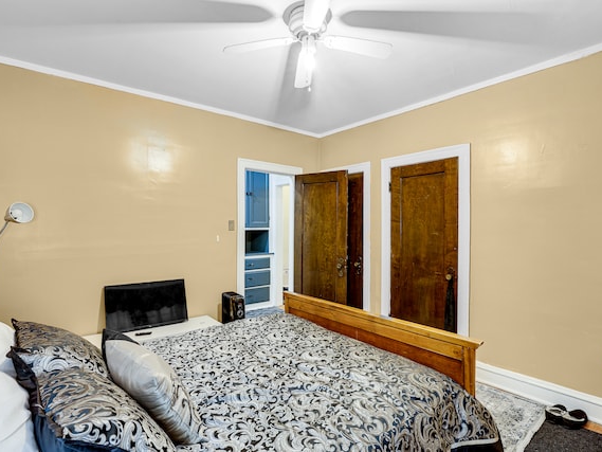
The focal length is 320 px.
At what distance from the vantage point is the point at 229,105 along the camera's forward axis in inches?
134

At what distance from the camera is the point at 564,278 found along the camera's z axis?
8.17 feet

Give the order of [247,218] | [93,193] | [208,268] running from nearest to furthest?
[93,193]
[208,268]
[247,218]

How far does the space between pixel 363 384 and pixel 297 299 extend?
1300mm

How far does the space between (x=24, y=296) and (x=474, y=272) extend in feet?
12.7

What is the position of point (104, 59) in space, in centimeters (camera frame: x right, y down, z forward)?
(-155, -131, 246)

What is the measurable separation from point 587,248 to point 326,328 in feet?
6.58

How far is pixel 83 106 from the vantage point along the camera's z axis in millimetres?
2754

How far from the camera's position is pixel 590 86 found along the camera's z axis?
2380 millimetres

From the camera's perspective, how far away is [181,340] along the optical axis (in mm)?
2098

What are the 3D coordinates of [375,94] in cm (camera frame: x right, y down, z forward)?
(72, -128, 312)

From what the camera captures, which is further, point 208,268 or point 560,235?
point 208,268

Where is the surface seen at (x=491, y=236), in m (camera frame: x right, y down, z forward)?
(1.69, 0.09, 2.88)

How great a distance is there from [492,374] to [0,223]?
4.27 metres

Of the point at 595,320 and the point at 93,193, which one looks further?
the point at 93,193

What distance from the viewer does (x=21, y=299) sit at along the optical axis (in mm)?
2508

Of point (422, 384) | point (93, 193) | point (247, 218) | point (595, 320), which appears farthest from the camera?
point (247, 218)

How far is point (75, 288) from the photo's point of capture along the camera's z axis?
2733 millimetres

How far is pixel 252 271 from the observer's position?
5.10 meters

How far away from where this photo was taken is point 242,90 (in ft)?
9.91

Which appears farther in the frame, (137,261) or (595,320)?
(137,261)

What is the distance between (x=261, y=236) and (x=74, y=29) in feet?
12.6

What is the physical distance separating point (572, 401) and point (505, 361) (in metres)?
0.47
